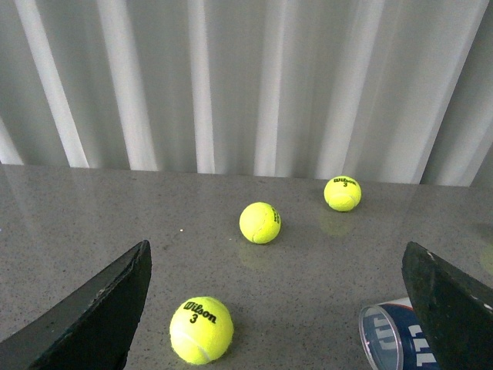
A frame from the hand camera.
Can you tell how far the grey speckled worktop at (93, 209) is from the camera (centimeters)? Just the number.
56.7
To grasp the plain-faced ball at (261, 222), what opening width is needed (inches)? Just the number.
2.6
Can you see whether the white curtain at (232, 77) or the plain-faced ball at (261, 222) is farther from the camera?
white curtain
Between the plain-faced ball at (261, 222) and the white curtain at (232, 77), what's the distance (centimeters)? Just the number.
30.6
